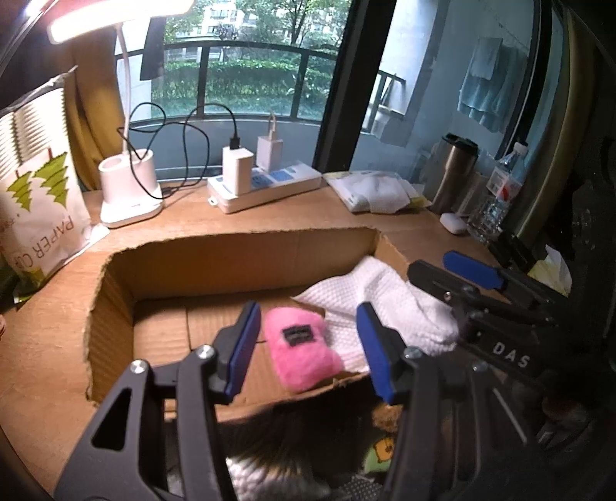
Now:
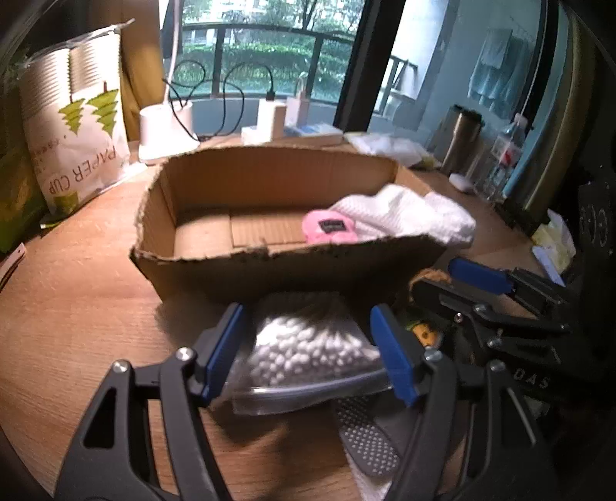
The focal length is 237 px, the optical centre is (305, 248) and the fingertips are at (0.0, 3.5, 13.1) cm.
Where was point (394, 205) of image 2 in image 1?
[371, 289]
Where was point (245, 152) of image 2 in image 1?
[195, 241]
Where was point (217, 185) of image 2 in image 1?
[169, 278]
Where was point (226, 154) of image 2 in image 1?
[174, 244]
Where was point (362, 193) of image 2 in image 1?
[335, 273]
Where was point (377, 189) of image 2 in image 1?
[354, 263]
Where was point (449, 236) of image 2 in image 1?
[430, 347]
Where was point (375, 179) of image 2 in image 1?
[352, 252]
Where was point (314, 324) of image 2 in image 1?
[264, 463]
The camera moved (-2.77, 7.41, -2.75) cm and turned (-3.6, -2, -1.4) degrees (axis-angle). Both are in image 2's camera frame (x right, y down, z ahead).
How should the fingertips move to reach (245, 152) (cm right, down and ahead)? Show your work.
In image 1: (195, 241)
Lens distortion: too large to triangulate
Estimated depth ~ 20.6 cm
Right of the camera ~ -5.7 cm
Down from the camera ~ -9.1 cm
From the fingertips = (right, down, depth) - fingertips = (-5.7, -9.1, 20.6) - (0.0, 3.5, 13.1) = (-5.7, -12.6, 7.5) cm
Would closing now pinch that exact spot? no
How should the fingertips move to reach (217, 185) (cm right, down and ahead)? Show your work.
In image 1: (169, 278)
Lens distortion: too large to triangulate
Estimated depth ~ 21.7 cm
Right of the camera ~ -8.7 cm
Down from the camera ~ -6.3 cm
From the fingertips = (right, down, depth) - fingertips = (-8.7, -6.3, 21.7) - (0.0, 3.5, 13.1) = (-8.7, -9.8, 8.6) cm
Would closing now pinch that exact spot? no
